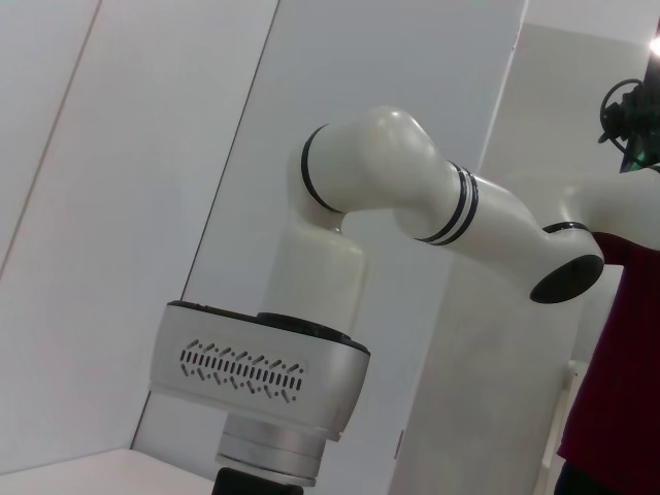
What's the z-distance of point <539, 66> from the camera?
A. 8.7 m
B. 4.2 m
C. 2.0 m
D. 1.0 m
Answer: C. 2.0 m
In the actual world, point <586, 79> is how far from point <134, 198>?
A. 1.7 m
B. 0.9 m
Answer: A. 1.7 m
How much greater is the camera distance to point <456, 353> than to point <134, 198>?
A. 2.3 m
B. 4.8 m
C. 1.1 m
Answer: C. 1.1 m
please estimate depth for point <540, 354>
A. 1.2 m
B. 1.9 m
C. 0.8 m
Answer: B. 1.9 m
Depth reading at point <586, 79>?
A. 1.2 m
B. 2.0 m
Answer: B. 2.0 m
